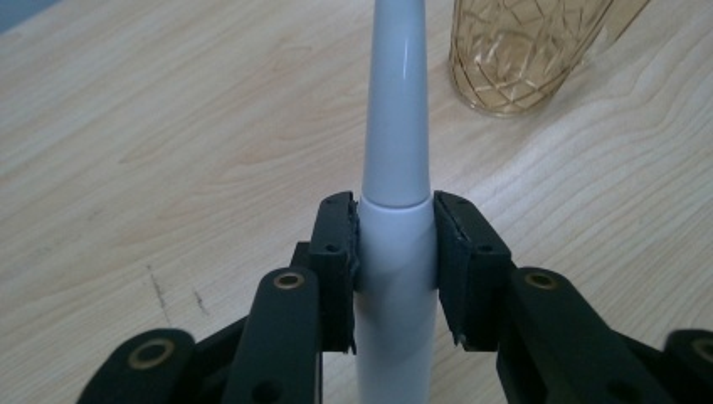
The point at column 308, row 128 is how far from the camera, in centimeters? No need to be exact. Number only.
24
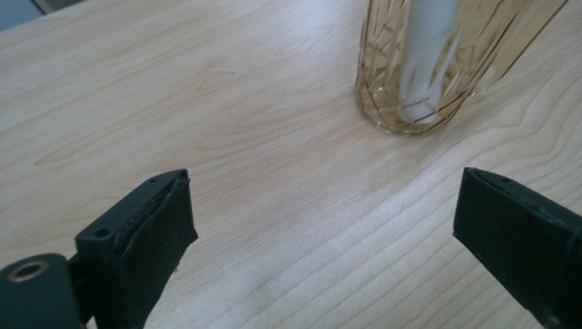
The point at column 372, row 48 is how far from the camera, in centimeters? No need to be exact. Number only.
16
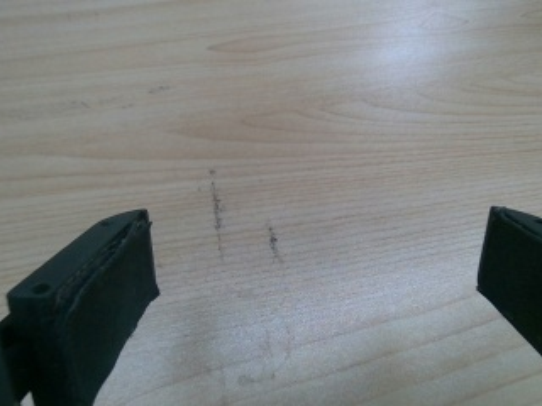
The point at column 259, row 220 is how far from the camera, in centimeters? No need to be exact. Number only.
15
